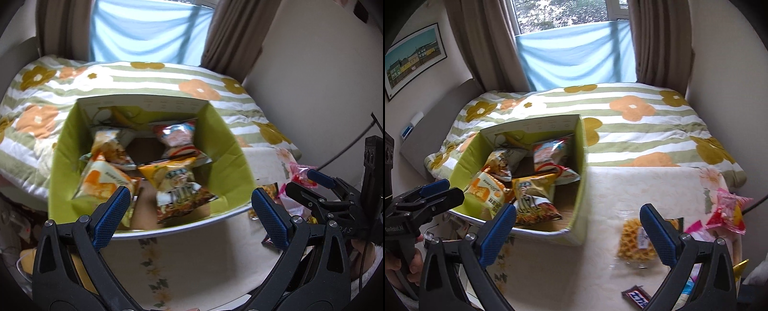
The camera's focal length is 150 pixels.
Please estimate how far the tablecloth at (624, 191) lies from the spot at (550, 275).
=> approximately 21.3 cm
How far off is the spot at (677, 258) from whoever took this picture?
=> approximately 5.2 cm
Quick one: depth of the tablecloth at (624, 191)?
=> approximately 27.7 cm
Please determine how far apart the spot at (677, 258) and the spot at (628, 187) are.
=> approximately 23.4 cm
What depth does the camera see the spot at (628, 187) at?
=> approximately 28.0 cm
